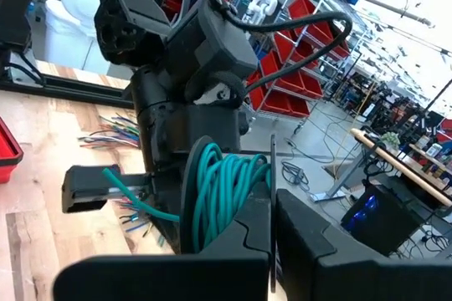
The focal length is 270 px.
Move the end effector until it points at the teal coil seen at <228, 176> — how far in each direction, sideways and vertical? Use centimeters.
1.9 cm left, 0.6 cm up.
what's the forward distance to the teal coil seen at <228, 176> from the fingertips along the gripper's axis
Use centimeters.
Approximately 0.9 cm.
